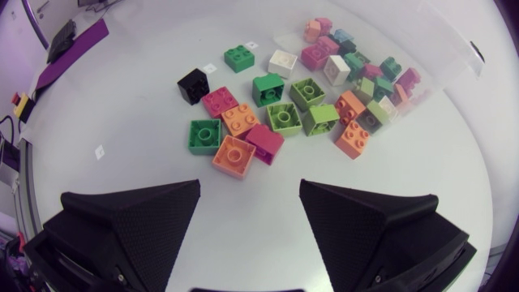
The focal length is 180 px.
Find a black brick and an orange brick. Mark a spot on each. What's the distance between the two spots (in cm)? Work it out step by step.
Black brick: pixel (193, 85), depth ≈ 19.8 cm
Orange brick: pixel (233, 156), depth ≈ 17.6 cm
Difference in the image plane ≈ 9.2 cm
Depth difference = 19.8 - 17.6 = 2.2 cm
Total distance = √(difference in the image plane² + depth difference²) = √(9.2² + 2.2²) = 9.5 cm
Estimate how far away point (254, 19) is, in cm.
32.3
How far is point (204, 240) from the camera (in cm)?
15.4
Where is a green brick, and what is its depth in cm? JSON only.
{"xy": [239, 56], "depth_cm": 23.4}
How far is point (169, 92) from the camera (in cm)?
23.1
